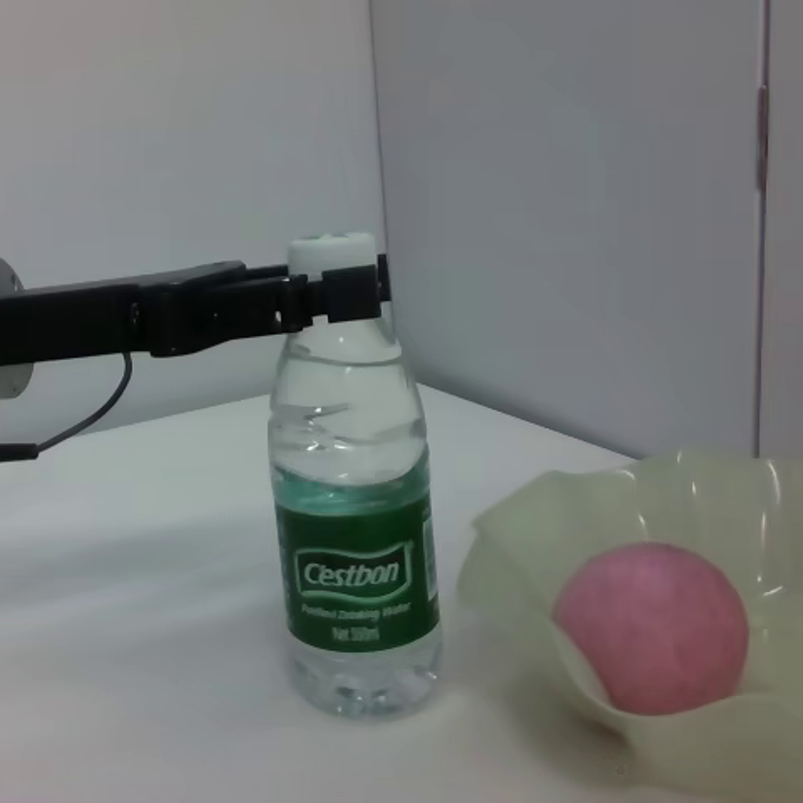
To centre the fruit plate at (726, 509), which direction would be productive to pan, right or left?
right
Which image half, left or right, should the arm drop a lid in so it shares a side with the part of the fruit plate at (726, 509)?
right
